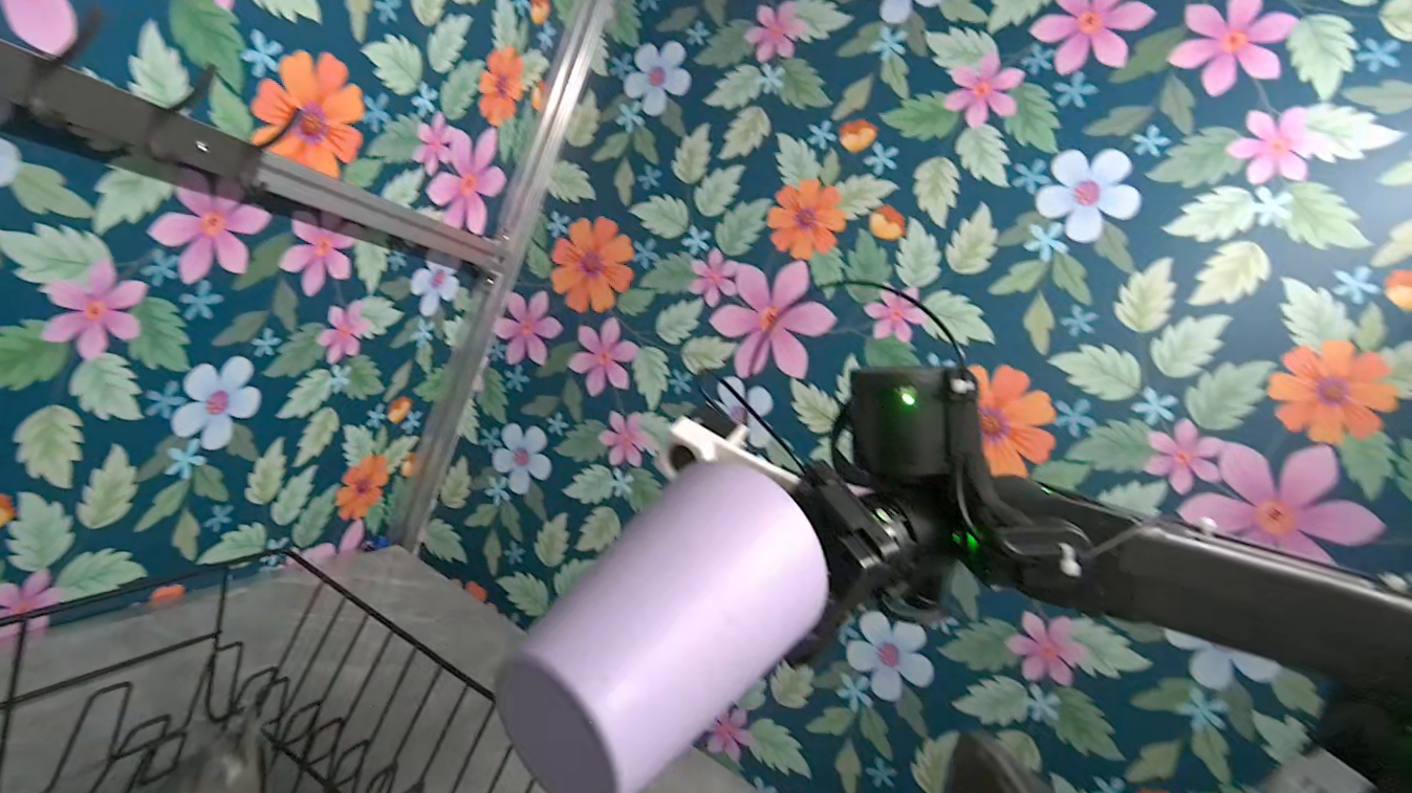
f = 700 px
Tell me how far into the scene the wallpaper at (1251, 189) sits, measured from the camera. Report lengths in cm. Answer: ~67.1 cm.
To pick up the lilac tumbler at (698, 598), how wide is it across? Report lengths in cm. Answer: ~6.8 cm.
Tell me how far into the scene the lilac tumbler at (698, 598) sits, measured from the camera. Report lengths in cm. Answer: ~25.8 cm.
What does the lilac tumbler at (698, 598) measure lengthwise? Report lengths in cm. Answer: ~14.0 cm.
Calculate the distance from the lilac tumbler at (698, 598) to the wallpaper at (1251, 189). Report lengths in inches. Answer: ~29.8 in.
